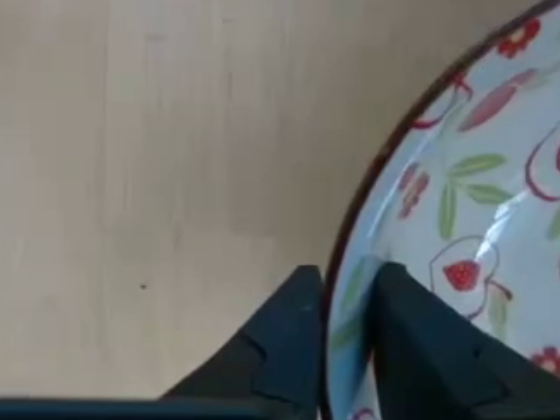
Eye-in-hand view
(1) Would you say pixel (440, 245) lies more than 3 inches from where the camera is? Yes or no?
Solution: Yes.
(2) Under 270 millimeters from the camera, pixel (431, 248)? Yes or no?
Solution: Yes.
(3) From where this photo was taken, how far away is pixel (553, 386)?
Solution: Its depth is about 6.1 centimeters.
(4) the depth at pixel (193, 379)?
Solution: That's 6.3 centimeters.
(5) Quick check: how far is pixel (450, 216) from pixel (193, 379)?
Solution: Looks like 7.0 centimeters.
